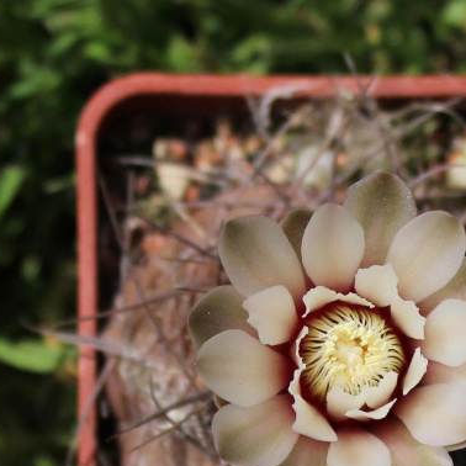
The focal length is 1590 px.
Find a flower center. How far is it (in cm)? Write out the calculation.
Pixel: (348, 350)
Edge pixels: (303, 363), (397, 337)
Size in pixels = √((397 - 303)² + (363 - 337)²) = 98 px
Physical size ≈ 1.2 cm
Distance = focal length × physical size / size in pixels = 1590 × 1.2 / 98 = 19.5 cm
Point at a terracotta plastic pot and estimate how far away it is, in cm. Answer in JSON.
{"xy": [382, 89], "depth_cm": 27.0}
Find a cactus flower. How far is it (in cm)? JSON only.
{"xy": [354, 345], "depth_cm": 20.3}
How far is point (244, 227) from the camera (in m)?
0.20
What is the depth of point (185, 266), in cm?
24.3
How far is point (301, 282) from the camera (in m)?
0.20
